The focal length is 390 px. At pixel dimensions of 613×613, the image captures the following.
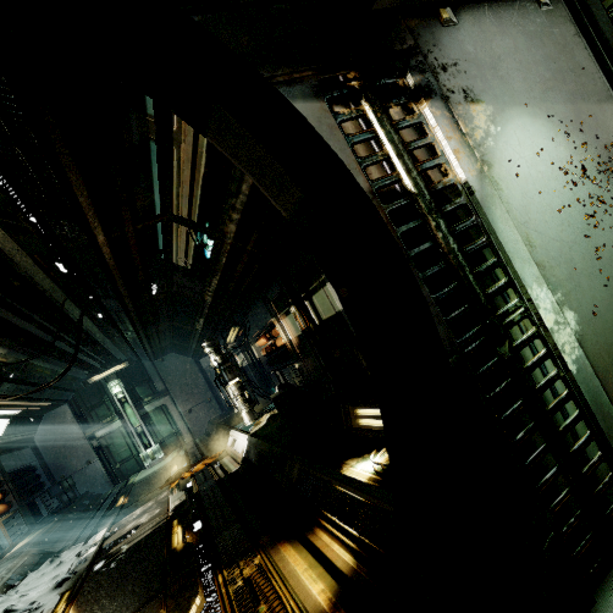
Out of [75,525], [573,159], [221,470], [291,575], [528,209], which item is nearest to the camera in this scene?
[528,209]

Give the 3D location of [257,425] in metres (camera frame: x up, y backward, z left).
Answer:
(-2.78, -8.99, 1.13)

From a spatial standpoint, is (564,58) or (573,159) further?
(564,58)

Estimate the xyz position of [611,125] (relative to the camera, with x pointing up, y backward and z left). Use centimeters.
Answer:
(127, -269, -215)

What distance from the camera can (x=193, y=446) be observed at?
1567 centimetres

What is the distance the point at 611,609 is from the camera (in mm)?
1650

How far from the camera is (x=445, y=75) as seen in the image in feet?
7.39

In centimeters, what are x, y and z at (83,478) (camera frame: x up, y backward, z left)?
(-712, -1635, 916)

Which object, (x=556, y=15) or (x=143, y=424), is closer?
(x=556, y=15)

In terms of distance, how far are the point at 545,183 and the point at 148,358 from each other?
17.2m

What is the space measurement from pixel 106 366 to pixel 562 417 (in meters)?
18.4

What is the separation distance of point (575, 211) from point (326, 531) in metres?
3.32

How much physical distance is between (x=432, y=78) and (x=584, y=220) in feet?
4.17

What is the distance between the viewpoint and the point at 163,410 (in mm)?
17872

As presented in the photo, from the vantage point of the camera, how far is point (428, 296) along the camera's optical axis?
1821 millimetres

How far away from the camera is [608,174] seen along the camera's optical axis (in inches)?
101

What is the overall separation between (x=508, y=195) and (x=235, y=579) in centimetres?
412

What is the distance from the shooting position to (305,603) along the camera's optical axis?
2.84 m

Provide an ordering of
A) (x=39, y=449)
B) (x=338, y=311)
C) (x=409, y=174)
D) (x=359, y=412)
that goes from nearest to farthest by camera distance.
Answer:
(x=409, y=174)
(x=359, y=412)
(x=338, y=311)
(x=39, y=449)

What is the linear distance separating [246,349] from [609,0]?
12.5m

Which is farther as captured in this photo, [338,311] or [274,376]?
[274,376]

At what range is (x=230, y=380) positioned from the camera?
9.55m

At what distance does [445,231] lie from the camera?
6.52 feet
